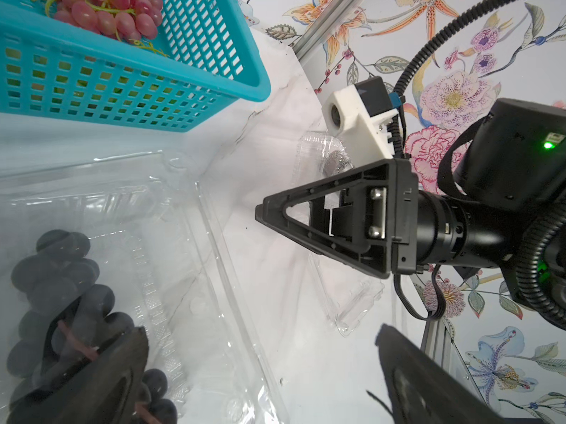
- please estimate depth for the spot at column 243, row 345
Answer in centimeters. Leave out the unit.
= 22.5
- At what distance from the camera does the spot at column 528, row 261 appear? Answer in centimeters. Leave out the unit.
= 17.0
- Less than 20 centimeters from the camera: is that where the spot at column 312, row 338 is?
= No
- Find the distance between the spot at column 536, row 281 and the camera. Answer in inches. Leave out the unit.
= 6.7
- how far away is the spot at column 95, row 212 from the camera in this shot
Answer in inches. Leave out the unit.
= 6.9
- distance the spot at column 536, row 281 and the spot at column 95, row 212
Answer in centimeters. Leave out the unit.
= 31.4
